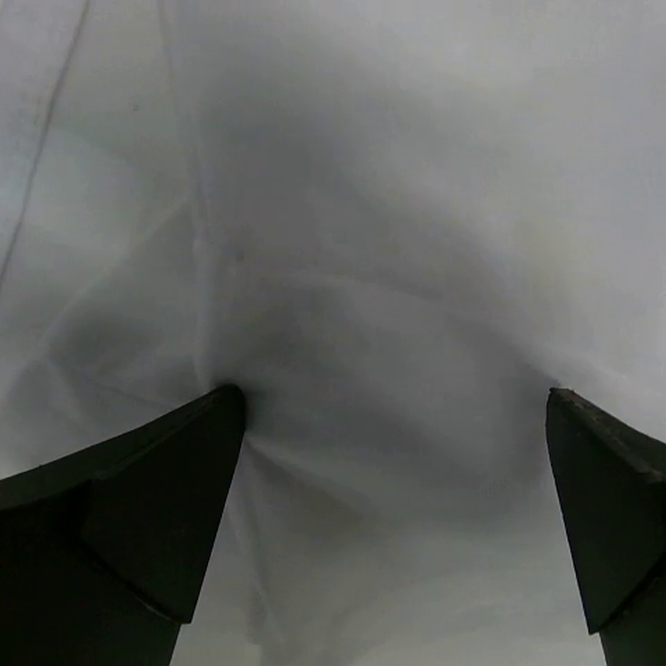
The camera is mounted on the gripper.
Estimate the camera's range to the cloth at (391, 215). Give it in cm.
approximately 13.5 cm

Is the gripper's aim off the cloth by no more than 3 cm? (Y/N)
N

